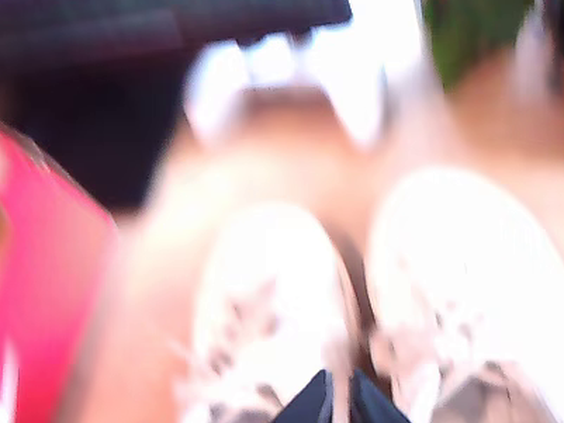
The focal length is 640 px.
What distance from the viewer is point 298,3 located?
1.110 ft

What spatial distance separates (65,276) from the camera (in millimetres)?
412

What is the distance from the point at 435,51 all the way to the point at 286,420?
360 millimetres

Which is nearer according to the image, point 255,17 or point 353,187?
point 255,17

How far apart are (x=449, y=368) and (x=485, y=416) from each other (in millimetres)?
26

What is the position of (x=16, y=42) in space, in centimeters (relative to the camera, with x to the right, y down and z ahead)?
(-16.0, -10.2, 41.0)

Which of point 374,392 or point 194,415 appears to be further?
point 194,415

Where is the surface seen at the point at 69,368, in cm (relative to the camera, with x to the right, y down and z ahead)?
(-13.6, 10.2, 42.0)

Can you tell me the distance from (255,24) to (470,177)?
157mm

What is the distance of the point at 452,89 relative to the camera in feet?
1.45

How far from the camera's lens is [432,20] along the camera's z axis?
1.347 feet

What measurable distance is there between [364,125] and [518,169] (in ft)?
0.34

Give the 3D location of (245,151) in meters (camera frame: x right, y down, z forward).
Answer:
(-0.027, -0.045, 0.480)

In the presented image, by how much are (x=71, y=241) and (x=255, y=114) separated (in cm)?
16.7

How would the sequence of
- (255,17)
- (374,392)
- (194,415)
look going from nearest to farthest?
1. (374,392)
2. (194,415)
3. (255,17)

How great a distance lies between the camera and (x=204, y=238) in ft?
1.46

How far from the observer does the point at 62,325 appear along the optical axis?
1.329ft

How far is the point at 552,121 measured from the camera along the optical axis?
1.293ft

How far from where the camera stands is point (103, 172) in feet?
1.68

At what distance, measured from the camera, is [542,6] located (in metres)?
0.41

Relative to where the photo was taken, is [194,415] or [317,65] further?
[317,65]

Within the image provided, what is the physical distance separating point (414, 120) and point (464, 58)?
0.05 meters

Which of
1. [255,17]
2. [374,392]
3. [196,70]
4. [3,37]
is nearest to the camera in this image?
[374,392]
